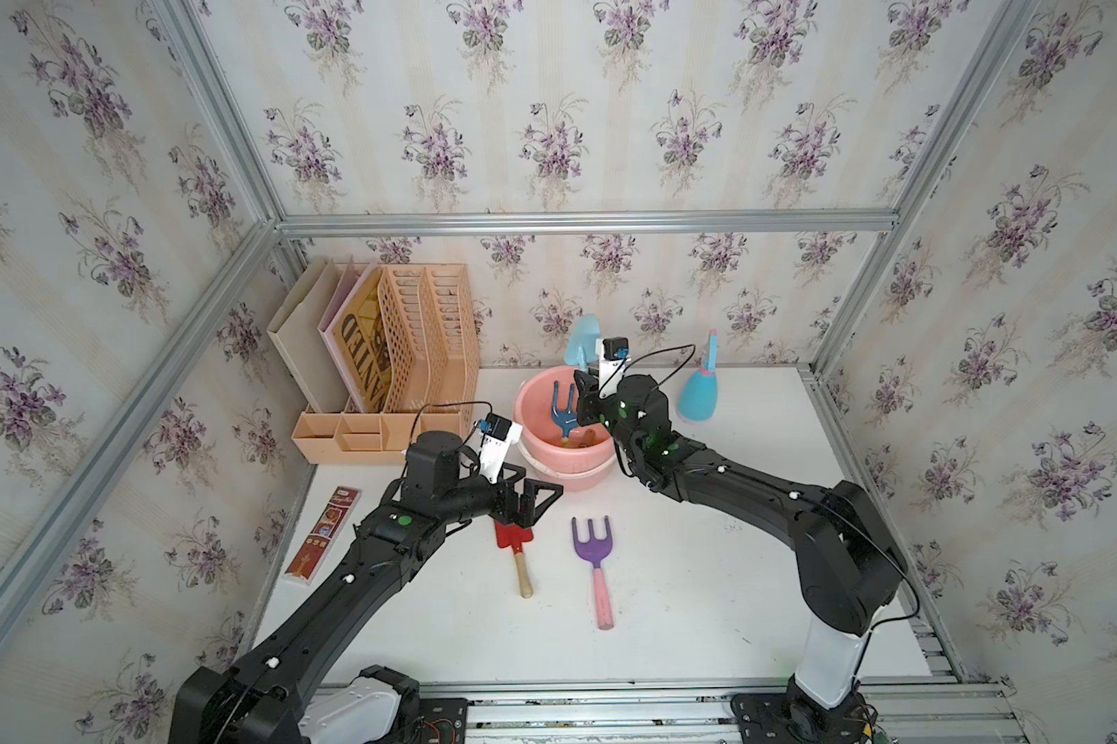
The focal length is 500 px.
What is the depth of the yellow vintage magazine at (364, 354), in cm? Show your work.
True size ≈ 22.6 cm
Edge pixels: (356, 298), (371, 410)
Apparent size = √((371 − 356)² + (410 − 298)²) = 113 px
Distance = focal length × true size / apparent size = 500 × 22.6 / 113 = 100.0 cm
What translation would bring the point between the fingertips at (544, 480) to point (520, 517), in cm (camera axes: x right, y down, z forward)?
-2.8, 3.9, -8.6
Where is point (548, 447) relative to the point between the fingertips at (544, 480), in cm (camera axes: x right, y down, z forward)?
0.4, -4.5, 8.8
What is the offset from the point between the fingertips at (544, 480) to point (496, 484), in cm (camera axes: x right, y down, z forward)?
-6.1, -0.6, -8.4
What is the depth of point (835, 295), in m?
1.136
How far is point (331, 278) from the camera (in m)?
0.979
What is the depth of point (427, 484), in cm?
59.8
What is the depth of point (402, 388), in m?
1.140
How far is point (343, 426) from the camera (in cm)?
102.0
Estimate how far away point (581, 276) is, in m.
1.094
